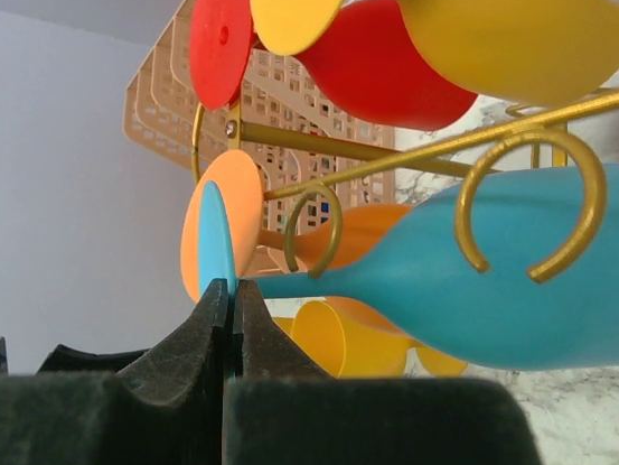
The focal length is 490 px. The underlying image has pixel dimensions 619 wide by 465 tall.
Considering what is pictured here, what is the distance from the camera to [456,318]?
0.559ft

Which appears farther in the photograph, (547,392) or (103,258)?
(103,258)

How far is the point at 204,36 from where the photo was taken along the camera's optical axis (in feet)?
0.846

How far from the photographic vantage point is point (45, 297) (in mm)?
756

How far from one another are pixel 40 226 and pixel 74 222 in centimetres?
5.4

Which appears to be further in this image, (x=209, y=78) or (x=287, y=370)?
(x=209, y=78)

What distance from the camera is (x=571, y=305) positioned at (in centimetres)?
16.9

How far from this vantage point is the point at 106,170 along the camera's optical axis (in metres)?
0.828

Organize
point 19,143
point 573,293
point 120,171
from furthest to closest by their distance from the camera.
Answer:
point 120,171, point 19,143, point 573,293

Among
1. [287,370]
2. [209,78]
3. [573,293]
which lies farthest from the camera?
[209,78]

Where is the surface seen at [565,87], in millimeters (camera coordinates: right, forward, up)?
(126, 254, 72)

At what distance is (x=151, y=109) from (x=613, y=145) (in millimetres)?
569

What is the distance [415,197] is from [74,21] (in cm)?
65.3

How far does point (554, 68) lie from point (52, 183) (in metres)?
0.768

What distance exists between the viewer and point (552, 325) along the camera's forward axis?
6.66 inches

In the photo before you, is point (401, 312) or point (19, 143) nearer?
point (401, 312)

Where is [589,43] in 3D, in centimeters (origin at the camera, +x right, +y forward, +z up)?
(12.5, 23.1, 8.5)

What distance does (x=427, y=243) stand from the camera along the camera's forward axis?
0.174 metres

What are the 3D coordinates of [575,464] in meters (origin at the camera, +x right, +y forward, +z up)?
(0.216, 0.421, -0.189)

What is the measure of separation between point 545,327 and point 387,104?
6.97 inches

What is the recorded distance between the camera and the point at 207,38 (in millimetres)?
255

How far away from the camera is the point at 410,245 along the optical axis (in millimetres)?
177

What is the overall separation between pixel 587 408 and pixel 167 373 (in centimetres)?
43.7
